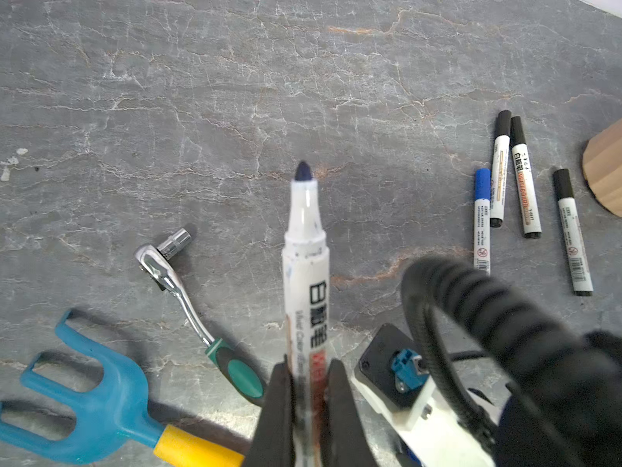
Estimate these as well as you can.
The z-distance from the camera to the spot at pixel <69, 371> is 7.4 inches.
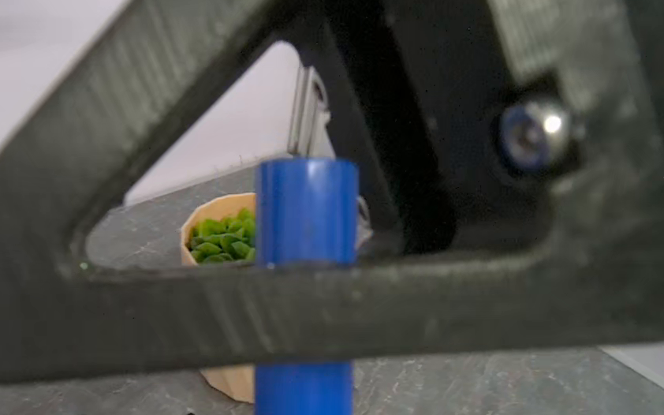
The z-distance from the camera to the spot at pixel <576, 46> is 2.2 inches.
